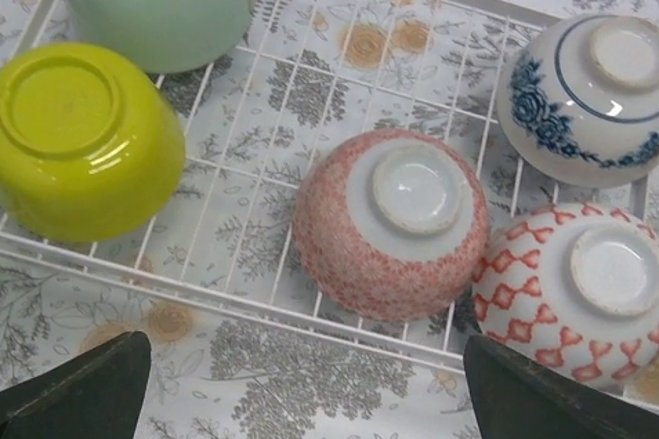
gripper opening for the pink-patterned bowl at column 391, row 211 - 0.10 meters.
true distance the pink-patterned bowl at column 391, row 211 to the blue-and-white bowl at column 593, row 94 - 0.15 meters.
